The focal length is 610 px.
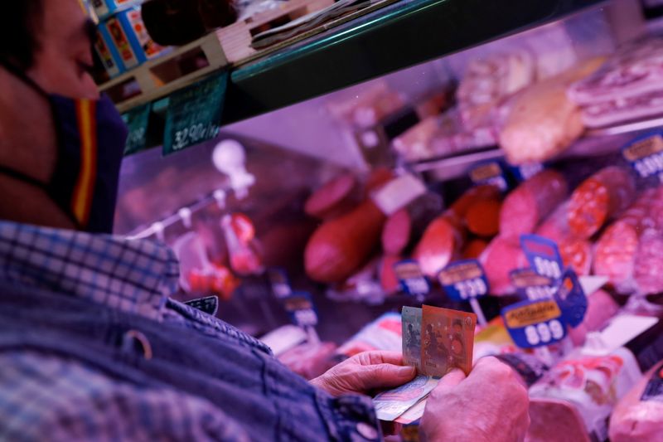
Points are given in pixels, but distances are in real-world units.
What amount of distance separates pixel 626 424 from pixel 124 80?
1.70 metres

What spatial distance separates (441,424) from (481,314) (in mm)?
1085

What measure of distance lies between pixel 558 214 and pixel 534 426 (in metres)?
0.89

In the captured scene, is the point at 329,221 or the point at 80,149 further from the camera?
the point at 329,221

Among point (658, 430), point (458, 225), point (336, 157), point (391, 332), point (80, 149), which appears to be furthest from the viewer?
point (336, 157)

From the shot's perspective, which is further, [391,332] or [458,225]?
[458,225]

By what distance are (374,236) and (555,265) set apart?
106 centimetres

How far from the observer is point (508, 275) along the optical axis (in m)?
2.02

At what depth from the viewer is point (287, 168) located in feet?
9.86

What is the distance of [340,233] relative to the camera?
266cm

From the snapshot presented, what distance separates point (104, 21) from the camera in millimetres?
1838

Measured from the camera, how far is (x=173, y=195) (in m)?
2.94

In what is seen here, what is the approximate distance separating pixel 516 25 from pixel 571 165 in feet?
4.35

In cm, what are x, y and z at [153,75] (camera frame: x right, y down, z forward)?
(-53, -44, 181)

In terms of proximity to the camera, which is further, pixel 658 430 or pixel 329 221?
pixel 329 221

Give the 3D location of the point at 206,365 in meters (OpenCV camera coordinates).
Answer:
(-0.17, 0.20, 0.83)

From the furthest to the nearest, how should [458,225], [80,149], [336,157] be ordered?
[336,157], [458,225], [80,149]

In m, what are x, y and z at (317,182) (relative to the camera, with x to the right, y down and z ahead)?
(-0.07, -0.19, 3.03)

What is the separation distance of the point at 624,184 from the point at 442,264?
2.24ft

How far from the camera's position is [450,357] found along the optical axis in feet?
3.69

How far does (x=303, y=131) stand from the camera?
2.85 metres

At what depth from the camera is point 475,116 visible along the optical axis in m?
2.42

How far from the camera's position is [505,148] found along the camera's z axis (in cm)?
227
